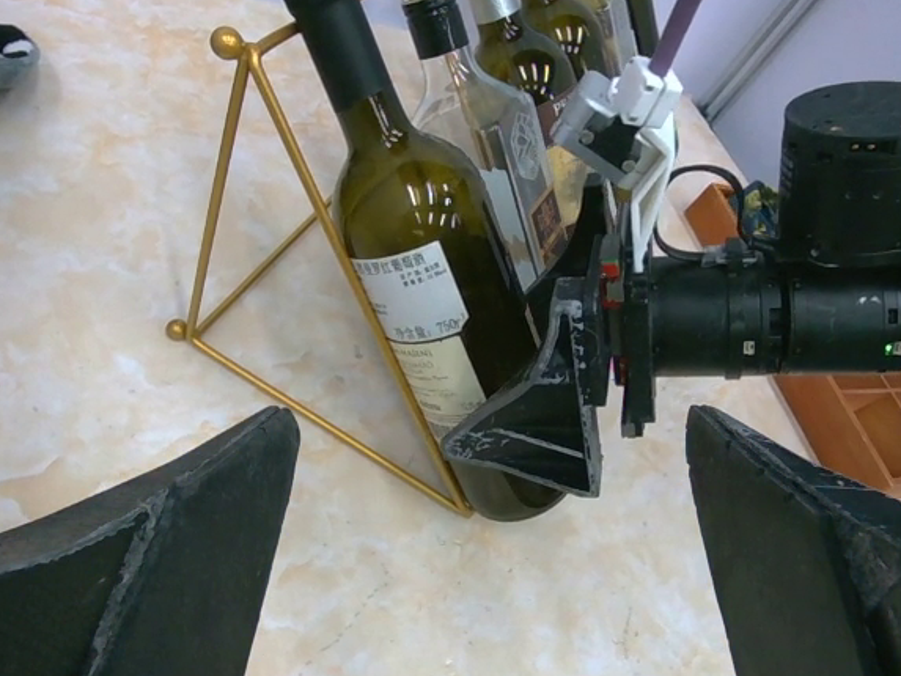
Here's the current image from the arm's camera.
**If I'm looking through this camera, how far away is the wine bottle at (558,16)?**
19.3 inches

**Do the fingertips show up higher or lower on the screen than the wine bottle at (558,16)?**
lower

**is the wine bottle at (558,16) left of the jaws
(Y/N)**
N

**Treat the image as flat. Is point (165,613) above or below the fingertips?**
below

